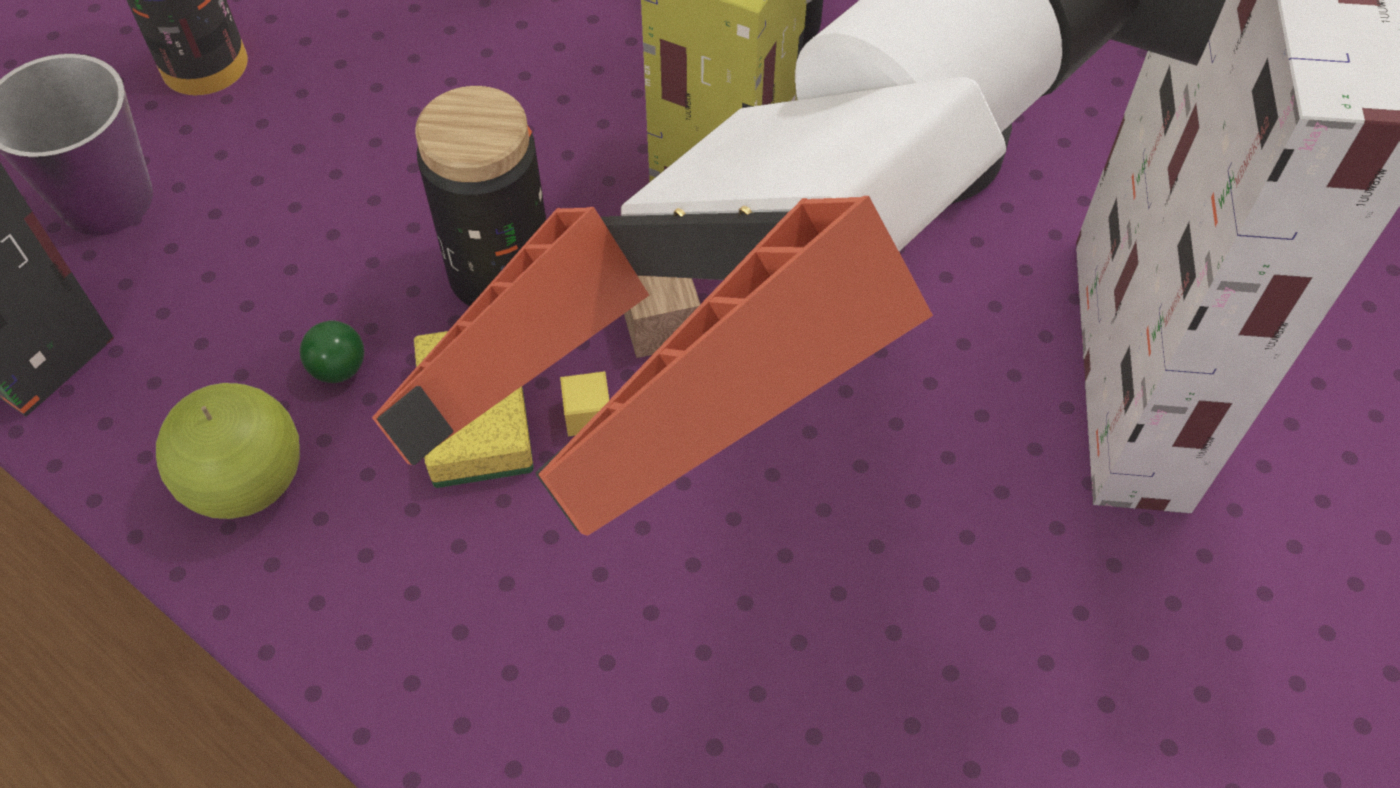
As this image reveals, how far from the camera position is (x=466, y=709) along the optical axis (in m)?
0.69

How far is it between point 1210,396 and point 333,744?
0.47 meters

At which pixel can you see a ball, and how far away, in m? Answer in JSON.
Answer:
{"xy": [332, 351], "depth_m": 0.764}

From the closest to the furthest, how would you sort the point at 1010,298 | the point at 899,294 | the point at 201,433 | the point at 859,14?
1. the point at 899,294
2. the point at 859,14
3. the point at 201,433
4. the point at 1010,298

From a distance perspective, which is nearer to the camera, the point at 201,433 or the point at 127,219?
the point at 201,433

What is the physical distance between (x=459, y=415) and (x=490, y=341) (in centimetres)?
2.4

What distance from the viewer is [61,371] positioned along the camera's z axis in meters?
0.78

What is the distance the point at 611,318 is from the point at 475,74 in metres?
0.55

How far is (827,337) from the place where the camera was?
1.018ft

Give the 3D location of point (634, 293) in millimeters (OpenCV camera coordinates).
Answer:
(-21, -32, 429)

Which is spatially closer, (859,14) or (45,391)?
(859,14)

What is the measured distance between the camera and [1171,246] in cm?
63.9

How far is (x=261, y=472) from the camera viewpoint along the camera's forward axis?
704mm

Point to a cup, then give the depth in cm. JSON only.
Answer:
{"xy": [63, 116], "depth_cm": 84.1}

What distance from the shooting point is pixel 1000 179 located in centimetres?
87.5

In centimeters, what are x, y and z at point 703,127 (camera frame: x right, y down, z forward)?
(0.2, -15.4, 78.1)

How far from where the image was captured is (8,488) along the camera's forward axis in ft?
4.78

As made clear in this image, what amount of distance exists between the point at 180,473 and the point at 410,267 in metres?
0.20

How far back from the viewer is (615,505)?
301 millimetres
